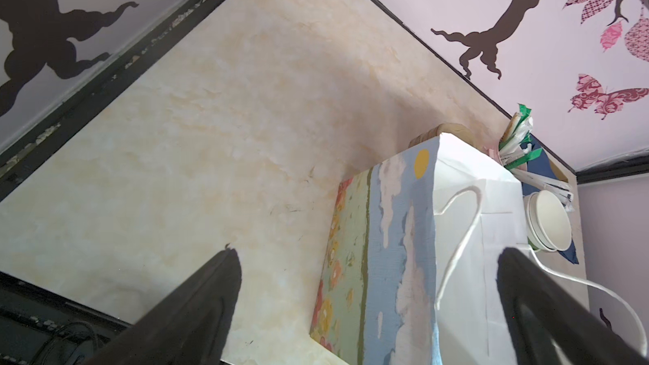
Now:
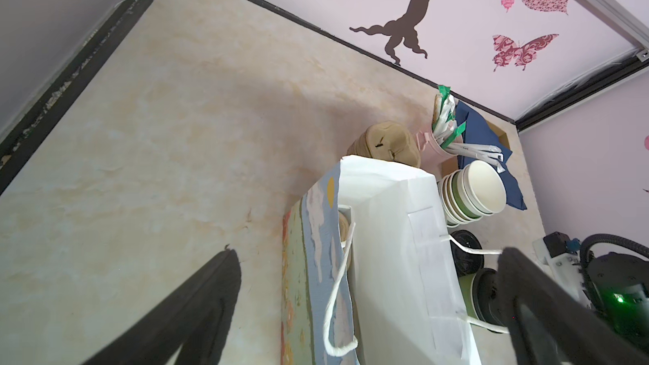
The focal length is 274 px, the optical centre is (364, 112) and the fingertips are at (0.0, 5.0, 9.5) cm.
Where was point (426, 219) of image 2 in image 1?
[501, 223]
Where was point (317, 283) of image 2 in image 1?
[380, 248]
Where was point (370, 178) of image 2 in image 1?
[448, 167]
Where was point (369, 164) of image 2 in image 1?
[461, 149]
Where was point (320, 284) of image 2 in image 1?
[384, 249]
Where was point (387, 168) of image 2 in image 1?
[476, 160]
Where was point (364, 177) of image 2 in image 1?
[445, 163]
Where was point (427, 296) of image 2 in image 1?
[489, 300]
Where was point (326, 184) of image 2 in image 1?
[414, 156]
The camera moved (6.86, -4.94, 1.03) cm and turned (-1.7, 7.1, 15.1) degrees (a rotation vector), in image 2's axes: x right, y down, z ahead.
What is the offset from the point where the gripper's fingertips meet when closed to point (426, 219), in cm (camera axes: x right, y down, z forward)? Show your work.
Same point in image 1: (501, 223)
Lens distortion: small
Without the rotation = (501, 223) rotated by (1.7, -7.1, -15.1) degrees = (481, 175)
Shift in x = 481 - 426 = 55 px
Pixels from centre = 481 - 364 = 117 px
Depth = (focal length * move right - pixels from centre * move ahead) / shift = (274 * 6.86 - 117 * 1.03) / 55 = (1879.64 - 120.51) / 55 = 1759.13 / 55 = 32.0 cm
Right of the camera: about 7.2 cm
Down from the camera: about 11.7 cm
Offset = (right, down, depth) - fingertips = (7.2, 11.7, 32.0) - (0.0, 5.0, 9.5) = (7.2, 6.7, 22.5) cm
Would the fingertips close on that exact spot? no
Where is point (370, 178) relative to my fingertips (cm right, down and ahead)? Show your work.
Same point in image 1: (448, 167)
Lens distortion: small
Without the rotation = (448, 167) rotated by (1.7, -7.1, -15.1) degrees = (422, 139)
Shift in x = 422 - 370 = 52 px
Pixels from centre = 422 - 364 = 58 px
Depth = (focal length * move right - pixels from centre * move ahead) / shift = (274 * 6.86 - 58 * 1.03) / 52 = (1879.64 - 59.74) / 52 = 1819.9 / 52 = 35.0 cm
Right of the camera: about 0.7 cm
Down from the camera: about 7.9 cm
Offset = (right, down, depth) - fingertips = (0.7, 7.9, 35.0) - (0.0, 5.0, 9.5) = (0.7, 2.9, 25.5) cm
Would the fingertips close on that exact spot? no
